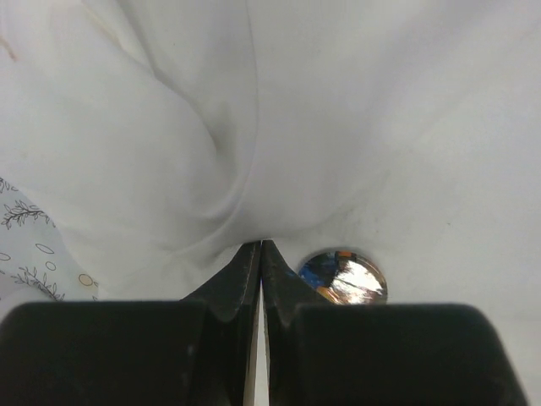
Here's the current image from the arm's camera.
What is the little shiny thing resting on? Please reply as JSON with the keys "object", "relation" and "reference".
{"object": "small shiny object", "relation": "on", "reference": "white fabric"}
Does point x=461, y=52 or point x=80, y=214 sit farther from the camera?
Point x=80, y=214
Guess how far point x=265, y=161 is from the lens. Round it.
15 cm
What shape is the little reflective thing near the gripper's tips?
Round and slightly domed
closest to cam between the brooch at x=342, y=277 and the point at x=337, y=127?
The point at x=337, y=127
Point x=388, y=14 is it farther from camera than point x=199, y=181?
No
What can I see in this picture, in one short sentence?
There is white fabric, a bit of pale patterned material, a small shiny object and a dark gripper.
